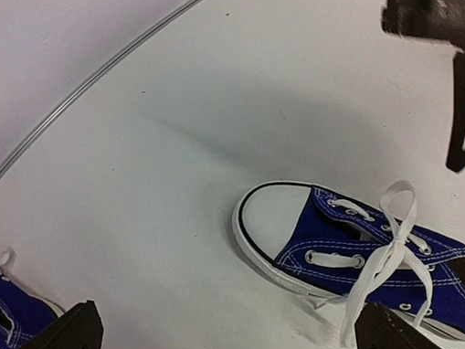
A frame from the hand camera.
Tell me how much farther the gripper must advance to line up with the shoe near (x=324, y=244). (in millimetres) 102 millimetres
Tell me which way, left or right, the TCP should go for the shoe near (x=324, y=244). right
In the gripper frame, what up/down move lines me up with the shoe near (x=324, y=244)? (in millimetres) down by 53 millimetres
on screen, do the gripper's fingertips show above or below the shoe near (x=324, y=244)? below
